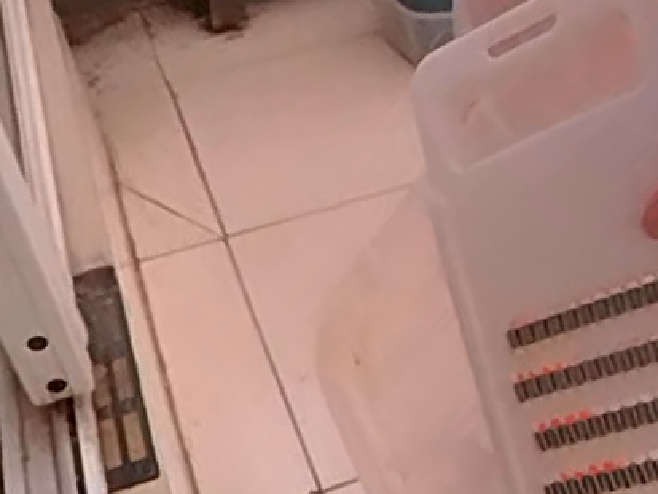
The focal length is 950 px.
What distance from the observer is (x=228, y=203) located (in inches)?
35.41

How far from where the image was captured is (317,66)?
3.513 feet

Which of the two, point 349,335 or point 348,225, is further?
point 348,225

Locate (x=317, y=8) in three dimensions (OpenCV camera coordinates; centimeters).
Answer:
(-1.2, -28.3, 116.7)

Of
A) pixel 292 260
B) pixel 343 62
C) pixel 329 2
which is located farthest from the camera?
pixel 329 2

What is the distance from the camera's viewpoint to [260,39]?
114.3 cm

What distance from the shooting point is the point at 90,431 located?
0.490 m

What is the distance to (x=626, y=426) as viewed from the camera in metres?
0.324

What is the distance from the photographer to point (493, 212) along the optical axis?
367 mm

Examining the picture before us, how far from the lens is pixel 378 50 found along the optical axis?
1.075 m

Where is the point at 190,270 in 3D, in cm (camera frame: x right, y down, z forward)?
(-12.0, 2.1, 83.9)

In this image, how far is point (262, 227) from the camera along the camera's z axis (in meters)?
0.868

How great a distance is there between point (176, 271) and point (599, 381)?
1.839 ft

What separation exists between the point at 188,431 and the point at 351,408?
247 millimetres

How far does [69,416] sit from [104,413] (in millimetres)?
19

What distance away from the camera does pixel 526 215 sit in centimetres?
35.9

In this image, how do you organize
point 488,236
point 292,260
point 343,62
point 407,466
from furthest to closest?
point 343,62
point 292,260
point 407,466
point 488,236

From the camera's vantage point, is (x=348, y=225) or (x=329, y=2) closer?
(x=348, y=225)

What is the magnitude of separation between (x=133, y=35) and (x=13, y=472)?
798mm

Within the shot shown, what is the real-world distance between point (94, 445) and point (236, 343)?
0.281m

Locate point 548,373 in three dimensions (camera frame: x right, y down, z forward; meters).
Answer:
(0.081, 0.047, 0.343)

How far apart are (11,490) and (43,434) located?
0.034 meters

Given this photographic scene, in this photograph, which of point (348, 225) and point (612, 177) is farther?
point (348, 225)
